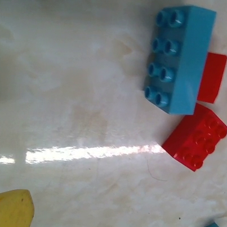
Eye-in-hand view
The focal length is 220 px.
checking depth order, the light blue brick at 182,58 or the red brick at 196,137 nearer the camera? the light blue brick
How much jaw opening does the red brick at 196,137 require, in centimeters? about 4.7 centimeters
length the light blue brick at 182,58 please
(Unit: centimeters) about 6.2 centimeters
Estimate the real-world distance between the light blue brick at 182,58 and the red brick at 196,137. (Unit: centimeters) about 6.8 centimeters
